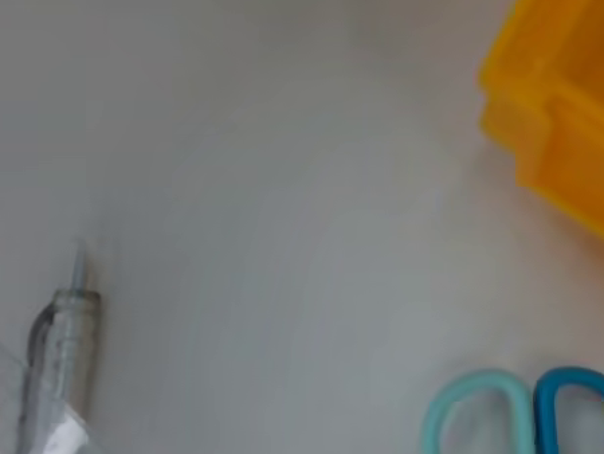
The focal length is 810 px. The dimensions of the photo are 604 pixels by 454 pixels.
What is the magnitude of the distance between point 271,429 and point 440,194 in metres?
0.07

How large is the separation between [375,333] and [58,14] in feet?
0.40

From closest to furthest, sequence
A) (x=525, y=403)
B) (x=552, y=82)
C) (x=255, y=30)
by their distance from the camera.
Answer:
(x=552, y=82)
(x=525, y=403)
(x=255, y=30)

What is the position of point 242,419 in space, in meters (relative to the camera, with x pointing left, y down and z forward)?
(0.015, 0.047, 0.199)

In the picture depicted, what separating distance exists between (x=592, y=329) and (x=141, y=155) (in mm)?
125

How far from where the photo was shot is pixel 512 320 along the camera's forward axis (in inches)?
7.94

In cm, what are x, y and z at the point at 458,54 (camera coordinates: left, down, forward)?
(-4.3, -4.7, 22.2)

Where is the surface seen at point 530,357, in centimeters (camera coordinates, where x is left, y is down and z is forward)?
(-5.7, 3.3, 19.9)

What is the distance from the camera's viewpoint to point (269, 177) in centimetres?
21.5

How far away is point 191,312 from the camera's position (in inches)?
8.14

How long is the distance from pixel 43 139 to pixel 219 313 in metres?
0.07

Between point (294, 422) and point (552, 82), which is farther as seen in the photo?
point (294, 422)

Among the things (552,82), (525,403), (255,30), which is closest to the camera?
(552,82)

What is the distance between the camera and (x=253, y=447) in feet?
0.65

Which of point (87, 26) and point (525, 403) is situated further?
point (87, 26)

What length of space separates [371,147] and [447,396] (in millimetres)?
68

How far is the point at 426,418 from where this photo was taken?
196mm

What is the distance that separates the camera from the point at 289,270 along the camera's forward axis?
0.21 meters

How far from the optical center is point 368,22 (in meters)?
0.23

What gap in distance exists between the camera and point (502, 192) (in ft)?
0.69

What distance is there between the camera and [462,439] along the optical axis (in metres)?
0.20
